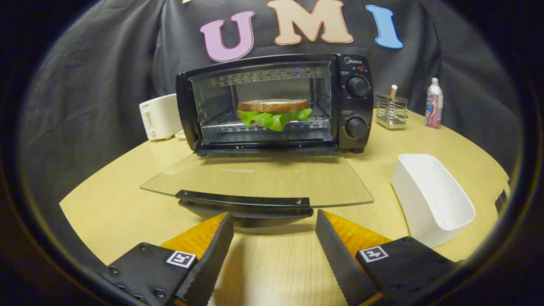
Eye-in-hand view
Depth estimate for the door handle at [245, 201], please. (Unit: cm) Digits only.
Answer: 14.0
Estimate the distance that separates the door handle at [245, 201] and the toaster oven at [347, 107]. (Unit: cm) Digits only.
Answer: 21.8
How far back from the lens is point [382, 103] (cm)? Digits only.
Answer: 41.2
Based on this photo, what's the distance between point [152, 161] and point [285, 24] (cm)? Digits only.
Answer: 76.6
Which object lies further away from the lens, point [285, 24] or the toaster oven at [347, 107]?
Answer: point [285, 24]
